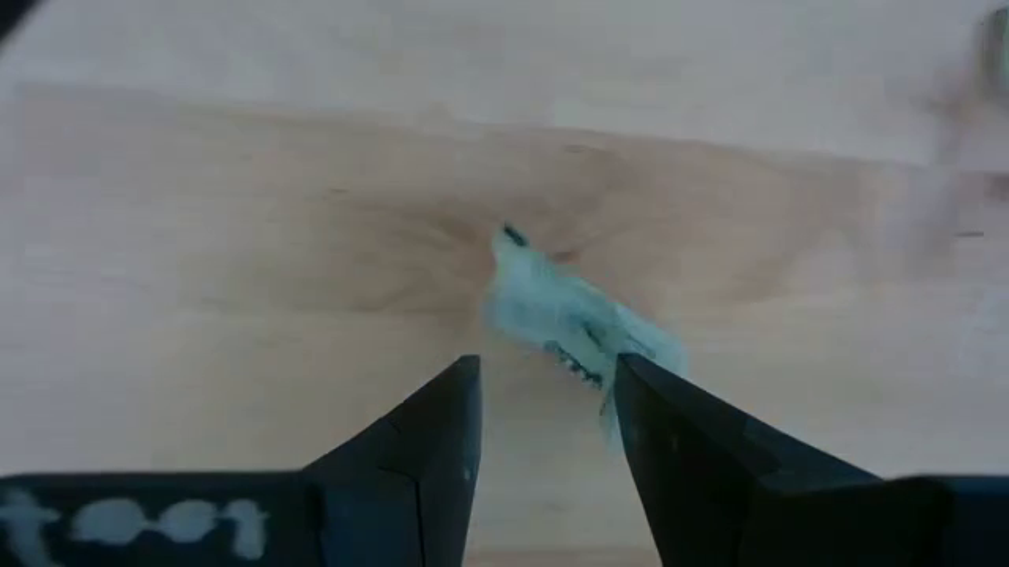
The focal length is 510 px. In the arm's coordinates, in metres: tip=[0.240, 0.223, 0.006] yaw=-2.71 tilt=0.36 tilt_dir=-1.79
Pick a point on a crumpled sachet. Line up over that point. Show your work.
Crumpled sachet: pixel (571, 320)
Where the gripper would land: (537, 364)
Gap right in the image: about 0.005 m
Gap up in the image: about 0.012 m
Image right, in the arm's axes = (cos(yaw), sin(yaw)) = (cos(-2.71), sin(-2.71)) = (-0.908, -0.418)
Image up, in the arm's axes = (-sin(yaw), cos(yaw)) = (0.418, -0.908)
Move = gap right * image right + gap up * image up = 0.005 * (-0.908, -0.418) + 0.012 * (0.418, -0.908) = (0.000, -0.013) m
Target = tip + move = (0.240, 0.223) + (0.000, -0.013) = (0.240, 0.210) m
Distance to move = sqrt(0.000^2 + (-0.013)^2) = 0.013 m
Lined up before the move (within 0.02 m)? 0.013 < 0.02, so yes
